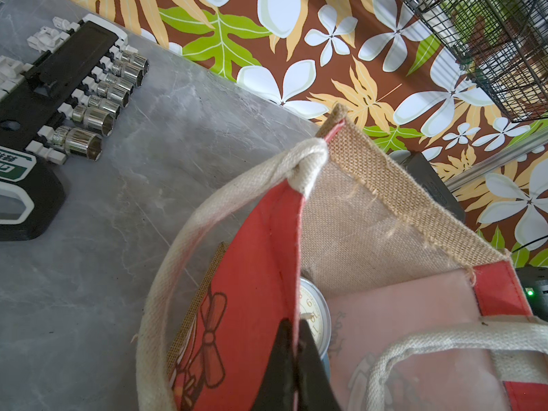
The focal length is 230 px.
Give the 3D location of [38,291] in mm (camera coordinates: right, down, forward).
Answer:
(-207, 71, 221)

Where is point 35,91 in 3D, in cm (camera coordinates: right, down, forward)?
(-26.4, -11.8, 27.7)

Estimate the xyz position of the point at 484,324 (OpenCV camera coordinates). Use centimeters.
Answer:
(16.1, 8.5, 16.3)

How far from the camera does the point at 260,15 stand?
40.9 cm

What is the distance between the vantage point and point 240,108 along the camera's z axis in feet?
1.481

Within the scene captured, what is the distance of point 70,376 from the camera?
208 millimetres

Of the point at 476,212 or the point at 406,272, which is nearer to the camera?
the point at 406,272

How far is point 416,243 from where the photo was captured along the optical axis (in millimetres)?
192

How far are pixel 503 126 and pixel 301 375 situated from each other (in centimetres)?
90.1

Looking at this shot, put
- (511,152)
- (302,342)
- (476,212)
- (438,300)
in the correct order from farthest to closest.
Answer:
1. (476,212)
2. (511,152)
3. (438,300)
4. (302,342)

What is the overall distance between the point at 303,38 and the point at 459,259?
17.30 inches

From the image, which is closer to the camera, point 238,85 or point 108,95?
point 108,95

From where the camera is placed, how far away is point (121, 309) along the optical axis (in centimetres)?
24.2

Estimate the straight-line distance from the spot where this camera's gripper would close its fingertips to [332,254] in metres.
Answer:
0.160

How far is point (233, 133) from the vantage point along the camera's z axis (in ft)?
1.367

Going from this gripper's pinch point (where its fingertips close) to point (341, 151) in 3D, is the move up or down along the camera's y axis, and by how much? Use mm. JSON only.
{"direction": "up", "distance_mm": 84}

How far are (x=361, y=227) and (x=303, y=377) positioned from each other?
16.1 centimetres

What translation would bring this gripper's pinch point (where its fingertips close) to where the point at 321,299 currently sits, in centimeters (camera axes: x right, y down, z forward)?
(4.3, 4.2, 14.2)

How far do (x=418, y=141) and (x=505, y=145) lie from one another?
1.009 feet

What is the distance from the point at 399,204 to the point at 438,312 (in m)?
0.106

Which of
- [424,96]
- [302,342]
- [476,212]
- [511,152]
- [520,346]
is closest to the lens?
[302,342]

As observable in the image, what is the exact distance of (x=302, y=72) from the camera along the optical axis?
1.614ft

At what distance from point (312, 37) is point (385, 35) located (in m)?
0.142

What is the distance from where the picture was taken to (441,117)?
589mm

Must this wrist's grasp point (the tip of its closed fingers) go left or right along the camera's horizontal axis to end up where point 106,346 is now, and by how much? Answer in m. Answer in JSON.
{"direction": "left", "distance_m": 0.161}

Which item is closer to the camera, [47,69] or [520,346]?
[520,346]

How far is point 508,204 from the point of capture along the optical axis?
682 mm
